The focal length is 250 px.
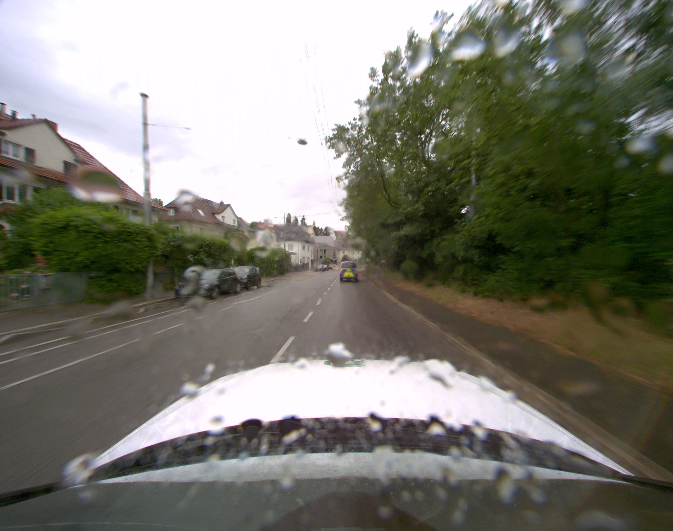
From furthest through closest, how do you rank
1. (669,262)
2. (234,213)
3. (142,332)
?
(234,213) > (142,332) > (669,262)

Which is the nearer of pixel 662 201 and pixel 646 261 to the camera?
pixel 662 201

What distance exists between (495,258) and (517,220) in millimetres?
4621

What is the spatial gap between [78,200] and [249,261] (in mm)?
17422

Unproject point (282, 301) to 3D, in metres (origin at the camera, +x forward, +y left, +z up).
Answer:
(10.78, 2.52, -1.61)

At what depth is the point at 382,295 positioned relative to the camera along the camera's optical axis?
522 inches

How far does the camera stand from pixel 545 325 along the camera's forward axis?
15.6ft

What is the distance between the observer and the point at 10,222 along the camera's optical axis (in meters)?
13.1

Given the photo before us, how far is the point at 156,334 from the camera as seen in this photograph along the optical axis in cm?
592

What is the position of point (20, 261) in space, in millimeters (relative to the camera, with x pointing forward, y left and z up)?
(14121, 17992, 117)

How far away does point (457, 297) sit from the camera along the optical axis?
33.7ft

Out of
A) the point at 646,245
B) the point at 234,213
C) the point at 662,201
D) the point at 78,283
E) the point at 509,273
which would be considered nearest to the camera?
the point at 662,201

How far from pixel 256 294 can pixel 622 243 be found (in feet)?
43.6

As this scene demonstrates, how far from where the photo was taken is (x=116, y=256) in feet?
34.3

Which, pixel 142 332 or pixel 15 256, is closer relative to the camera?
pixel 142 332

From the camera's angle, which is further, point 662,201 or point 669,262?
point 662,201

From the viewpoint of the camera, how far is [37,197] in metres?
13.3

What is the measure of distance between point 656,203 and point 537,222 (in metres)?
2.49

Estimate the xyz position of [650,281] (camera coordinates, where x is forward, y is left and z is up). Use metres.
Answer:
(5.07, -6.23, -0.35)

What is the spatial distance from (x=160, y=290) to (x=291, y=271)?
31.7m

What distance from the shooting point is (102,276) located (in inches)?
411

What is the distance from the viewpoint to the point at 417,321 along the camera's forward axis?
6802 mm

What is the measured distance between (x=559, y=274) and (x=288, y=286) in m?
16.0
